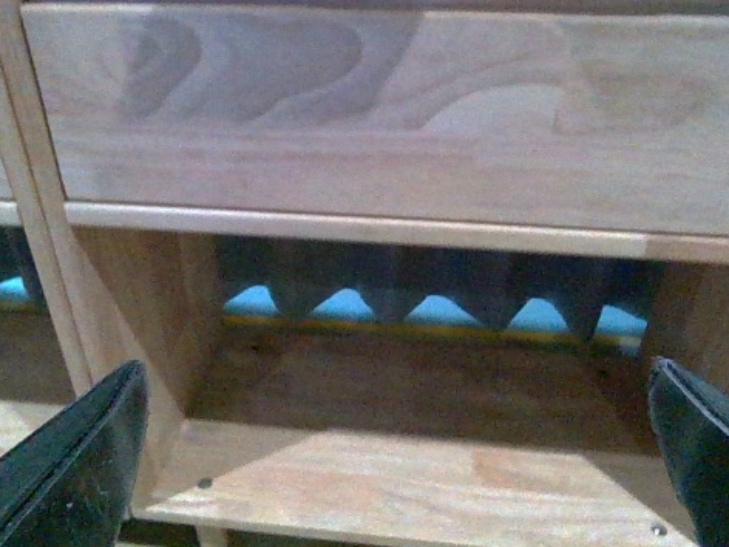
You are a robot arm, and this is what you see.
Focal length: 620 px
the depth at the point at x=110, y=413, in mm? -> 86 millimetres.
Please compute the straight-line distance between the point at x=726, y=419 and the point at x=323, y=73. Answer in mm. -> 315 millimetres.
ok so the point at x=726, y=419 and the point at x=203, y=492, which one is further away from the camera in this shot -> The point at x=203, y=492.
